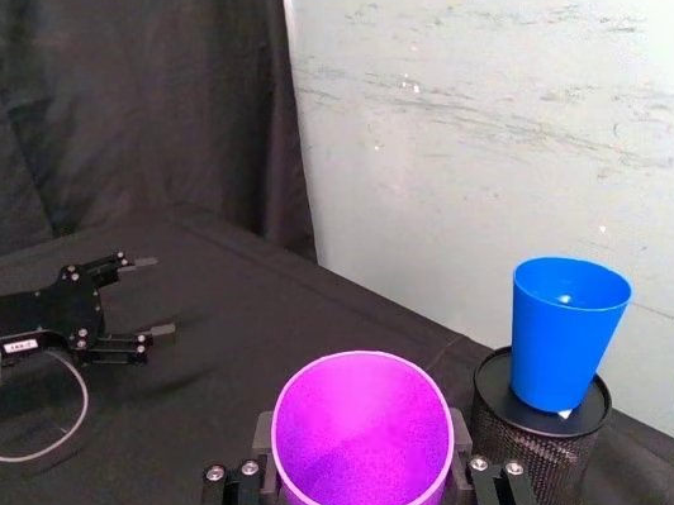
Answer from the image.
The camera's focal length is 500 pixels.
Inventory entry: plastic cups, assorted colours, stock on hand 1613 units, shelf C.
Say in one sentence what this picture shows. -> A gripper holds a bright purple cup over a dark cloth-covered surface, with a blue cup on a black mesh container to the right and another robotic gripper at the left.
Is the point at (126, 471) nearer the camera than the dark drape near (110, 89) is? -> yes
What's the z-distance of the point at (204, 270) from the camera? Tell me briefly. -> Maybe 67.2 cm.
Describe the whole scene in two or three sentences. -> A dark cloth covers the work surface, with dark fabric hanging behind it and a scuffed pale panel on the right. A purple cup sits between gripper fingers at the bottom, and a blue cup stands on a black mesh container nearby. A second black gripper reaches in from the left, with a pale curved cable below it.
Order the point at (256, 261) and the point at (217, 28) by distance to the camera: which is closest? Tell me briefly. -> The point at (256, 261), by the look of it.
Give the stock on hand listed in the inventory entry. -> 1613 units
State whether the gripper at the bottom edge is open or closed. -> Partly open, around a cup
Depth reading at the point at (240, 132)? Tell me briefly. -> Depth: 92.4 cm.
